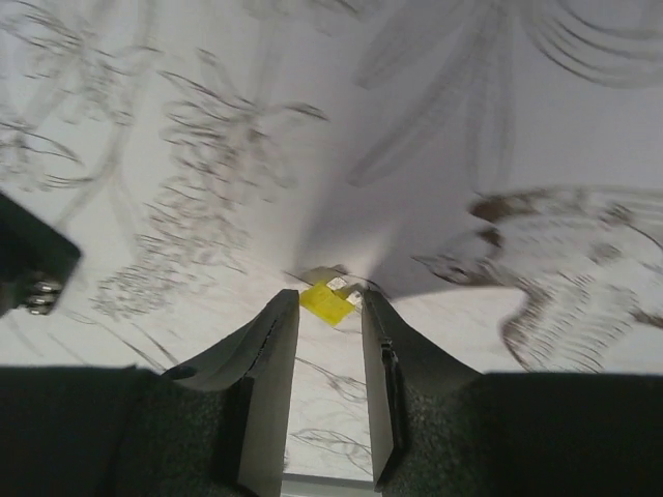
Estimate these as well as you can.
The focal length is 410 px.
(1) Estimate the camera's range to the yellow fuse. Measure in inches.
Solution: 6
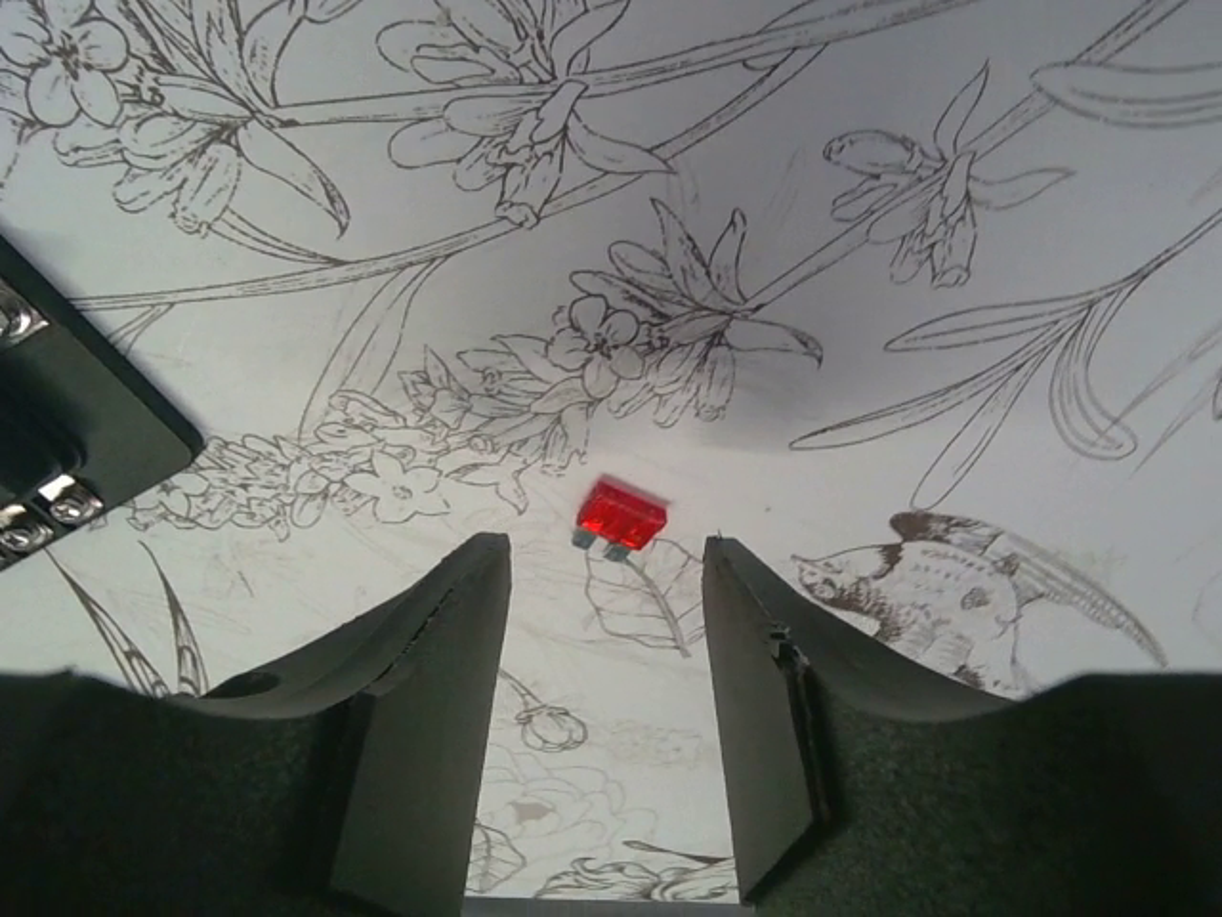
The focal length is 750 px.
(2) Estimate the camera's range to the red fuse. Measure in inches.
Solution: 7
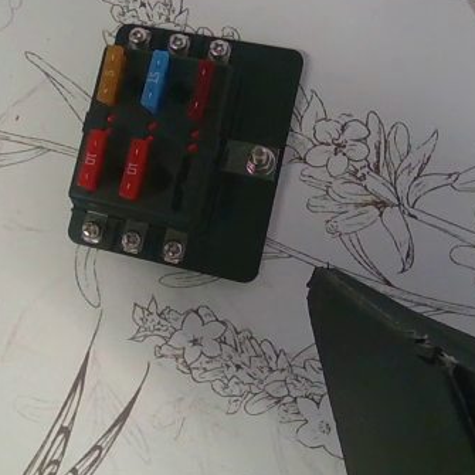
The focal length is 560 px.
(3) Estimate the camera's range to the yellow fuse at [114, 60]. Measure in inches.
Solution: 7
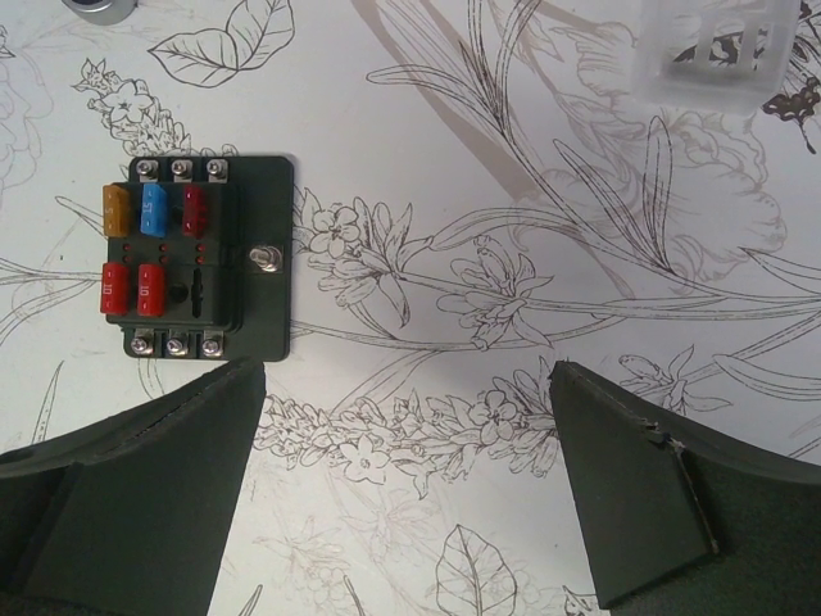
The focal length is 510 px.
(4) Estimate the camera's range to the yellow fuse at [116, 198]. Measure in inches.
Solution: 7
